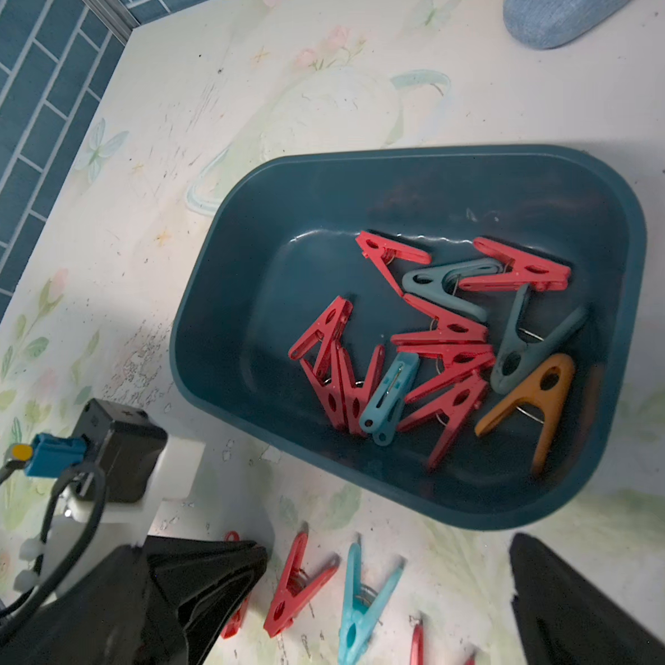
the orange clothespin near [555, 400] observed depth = 19.0 centimetres.
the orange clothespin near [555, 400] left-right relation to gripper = Right.
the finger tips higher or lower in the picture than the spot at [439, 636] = Higher.
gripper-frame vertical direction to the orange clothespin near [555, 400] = Down.
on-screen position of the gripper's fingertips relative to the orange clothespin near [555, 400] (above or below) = Below.
